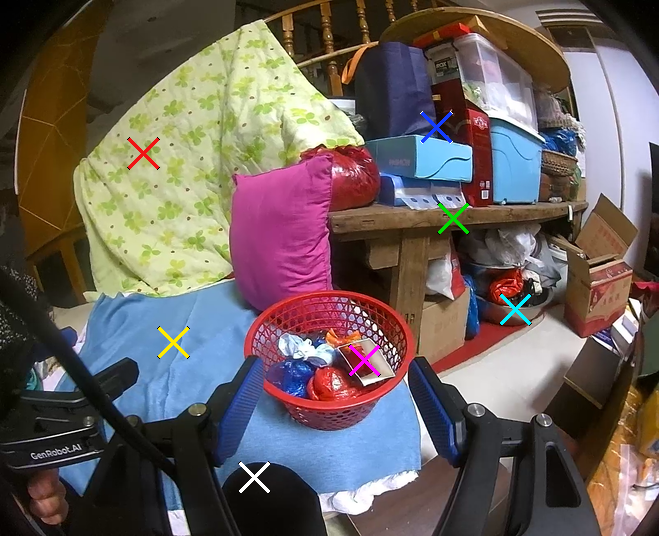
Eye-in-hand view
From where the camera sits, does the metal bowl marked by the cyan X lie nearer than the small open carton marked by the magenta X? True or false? false
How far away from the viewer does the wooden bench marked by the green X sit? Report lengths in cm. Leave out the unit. 60.6
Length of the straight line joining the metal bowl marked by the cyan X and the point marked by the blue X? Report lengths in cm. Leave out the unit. 91.0
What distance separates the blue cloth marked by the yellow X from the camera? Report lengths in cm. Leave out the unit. 57.0
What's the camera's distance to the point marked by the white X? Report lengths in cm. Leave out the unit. 25.1
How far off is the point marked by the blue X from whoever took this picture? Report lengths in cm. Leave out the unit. 61.8
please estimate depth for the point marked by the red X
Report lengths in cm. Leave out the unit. 84.4
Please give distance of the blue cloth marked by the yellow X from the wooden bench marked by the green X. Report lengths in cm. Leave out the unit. 81.9
